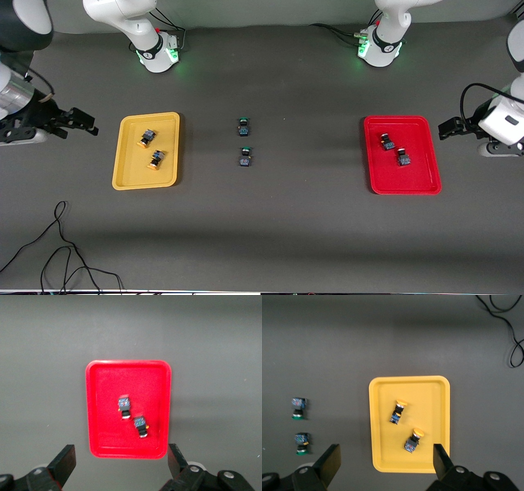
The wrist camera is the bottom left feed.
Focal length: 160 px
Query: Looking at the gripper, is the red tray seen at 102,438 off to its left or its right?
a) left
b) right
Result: a) left
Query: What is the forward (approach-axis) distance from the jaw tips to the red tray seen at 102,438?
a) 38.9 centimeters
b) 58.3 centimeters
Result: a) 38.9 centimeters
